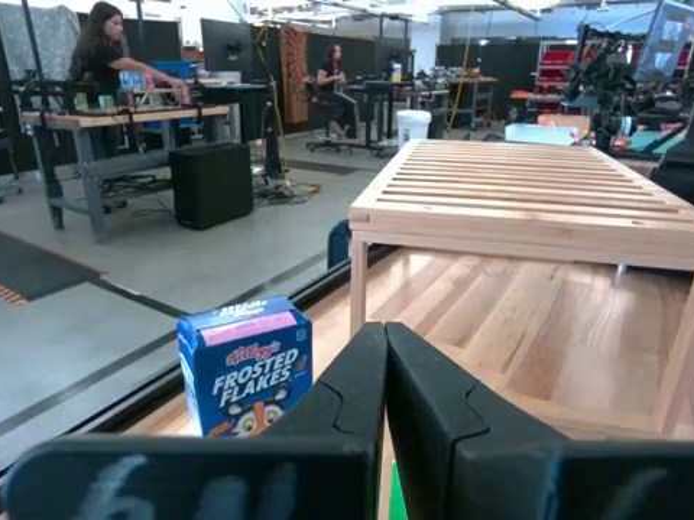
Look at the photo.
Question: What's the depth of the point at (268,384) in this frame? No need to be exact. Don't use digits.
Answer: Twenty-eight centimetres

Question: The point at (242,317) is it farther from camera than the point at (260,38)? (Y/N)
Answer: N

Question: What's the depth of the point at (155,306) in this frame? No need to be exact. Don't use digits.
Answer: Two hundred forty centimetres

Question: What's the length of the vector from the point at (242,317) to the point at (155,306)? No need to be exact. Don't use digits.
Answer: Two hundred thirty-two centimetres

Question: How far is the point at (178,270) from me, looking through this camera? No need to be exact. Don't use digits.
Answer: Two hundred eighty-four centimetres

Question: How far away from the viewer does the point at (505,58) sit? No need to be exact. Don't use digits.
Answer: Five hundred forty-eight centimetres

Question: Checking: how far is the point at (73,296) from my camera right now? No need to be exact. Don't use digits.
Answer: Two hundred forty-nine centimetres

